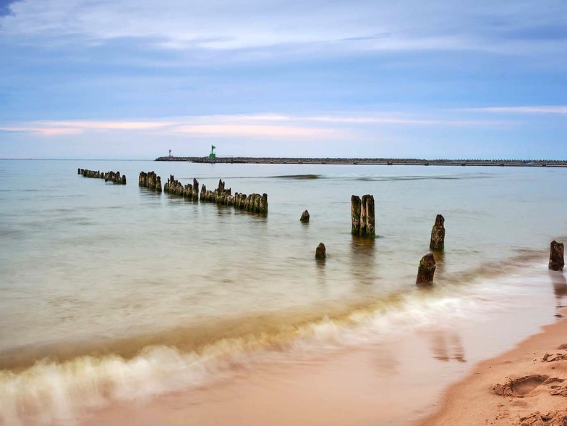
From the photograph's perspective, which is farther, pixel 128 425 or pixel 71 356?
pixel 71 356

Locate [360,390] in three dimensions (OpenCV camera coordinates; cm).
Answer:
(76, 175, 518)

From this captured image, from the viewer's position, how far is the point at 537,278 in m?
10.8

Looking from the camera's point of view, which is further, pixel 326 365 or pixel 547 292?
pixel 547 292

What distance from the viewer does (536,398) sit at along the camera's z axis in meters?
4.22

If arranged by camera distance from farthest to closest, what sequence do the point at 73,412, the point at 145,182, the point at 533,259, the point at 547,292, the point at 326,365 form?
the point at 145,182 > the point at 533,259 > the point at 547,292 > the point at 326,365 > the point at 73,412

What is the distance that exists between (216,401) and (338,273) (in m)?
6.54

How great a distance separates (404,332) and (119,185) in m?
42.7

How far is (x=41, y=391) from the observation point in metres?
5.42

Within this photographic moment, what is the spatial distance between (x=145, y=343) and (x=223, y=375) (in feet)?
5.10

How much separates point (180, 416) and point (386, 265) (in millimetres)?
8325

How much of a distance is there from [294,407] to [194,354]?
205 centimetres

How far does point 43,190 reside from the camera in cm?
4093

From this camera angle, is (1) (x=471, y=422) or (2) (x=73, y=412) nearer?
(1) (x=471, y=422)

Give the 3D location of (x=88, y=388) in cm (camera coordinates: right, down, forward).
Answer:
(-207, 186, 550)

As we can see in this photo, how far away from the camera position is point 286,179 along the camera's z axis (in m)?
60.1

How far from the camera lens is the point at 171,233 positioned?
57.9 feet

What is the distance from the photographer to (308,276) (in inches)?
434

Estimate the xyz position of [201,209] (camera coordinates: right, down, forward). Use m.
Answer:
(-4.00, -0.15, 25.39)

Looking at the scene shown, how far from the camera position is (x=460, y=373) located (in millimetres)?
5513

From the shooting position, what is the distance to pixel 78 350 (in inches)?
260

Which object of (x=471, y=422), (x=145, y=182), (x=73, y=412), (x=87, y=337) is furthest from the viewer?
(x=145, y=182)

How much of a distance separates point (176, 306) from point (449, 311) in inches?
173
